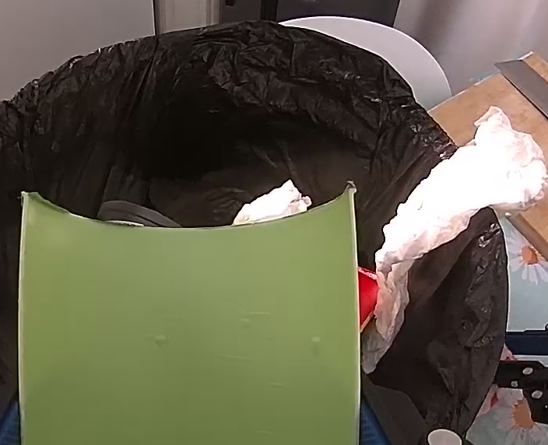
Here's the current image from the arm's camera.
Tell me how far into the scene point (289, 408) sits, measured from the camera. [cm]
9.3 cm.
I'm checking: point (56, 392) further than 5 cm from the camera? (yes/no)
Yes.
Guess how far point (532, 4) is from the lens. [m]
0.883 m.
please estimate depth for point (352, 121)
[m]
0.267 m.
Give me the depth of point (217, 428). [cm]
9.0 cm.
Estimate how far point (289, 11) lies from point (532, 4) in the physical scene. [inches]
22.0 in.
